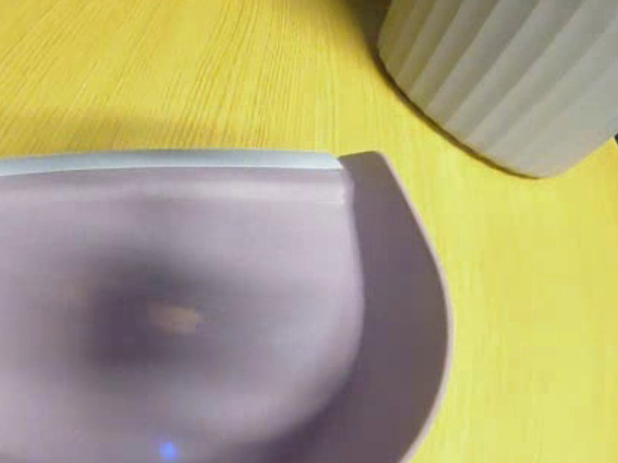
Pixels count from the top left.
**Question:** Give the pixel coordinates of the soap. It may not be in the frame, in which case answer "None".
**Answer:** None

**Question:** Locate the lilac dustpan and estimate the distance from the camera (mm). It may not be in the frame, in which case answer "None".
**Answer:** 124,325, 153 millimetres

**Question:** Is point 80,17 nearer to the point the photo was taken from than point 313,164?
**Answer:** no

